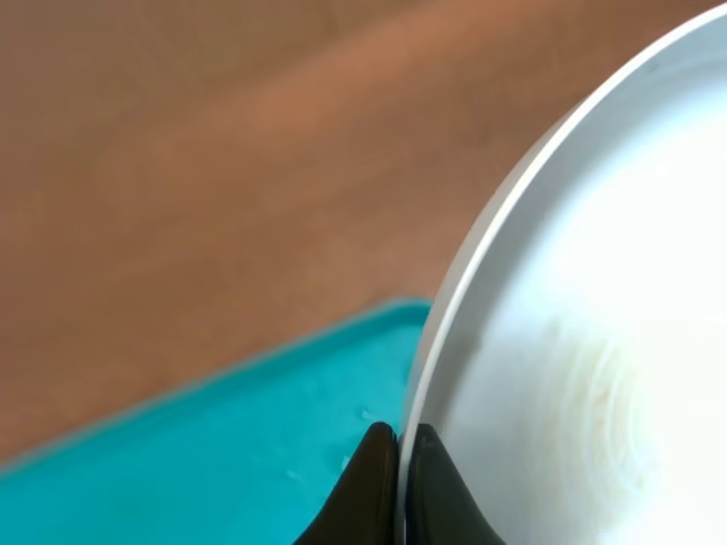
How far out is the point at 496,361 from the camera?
0.104 metres

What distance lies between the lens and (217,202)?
433 millimetres

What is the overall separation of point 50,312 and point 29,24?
227mm

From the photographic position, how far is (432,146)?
1.287 ft

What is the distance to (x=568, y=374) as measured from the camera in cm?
10.7

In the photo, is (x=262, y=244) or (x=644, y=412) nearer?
(x=644, y=412)

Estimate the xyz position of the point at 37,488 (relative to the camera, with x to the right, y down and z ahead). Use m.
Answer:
(-0.240, 0.160, 0.379)

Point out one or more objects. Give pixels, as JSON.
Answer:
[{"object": "light blue plate", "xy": [671, 303]}]

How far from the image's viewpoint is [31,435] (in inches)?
15.82

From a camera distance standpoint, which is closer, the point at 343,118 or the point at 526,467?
the point at 526,467

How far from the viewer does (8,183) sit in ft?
1.644

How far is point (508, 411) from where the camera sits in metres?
0.108

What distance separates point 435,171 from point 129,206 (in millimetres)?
279

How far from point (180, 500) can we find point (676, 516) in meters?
0.316

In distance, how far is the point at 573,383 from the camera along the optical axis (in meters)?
0.108

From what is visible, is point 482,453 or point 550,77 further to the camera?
point 550,77

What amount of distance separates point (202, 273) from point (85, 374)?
0.400 feet

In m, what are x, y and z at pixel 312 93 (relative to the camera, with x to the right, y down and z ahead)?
(-0.045, -0.162, 0.449)
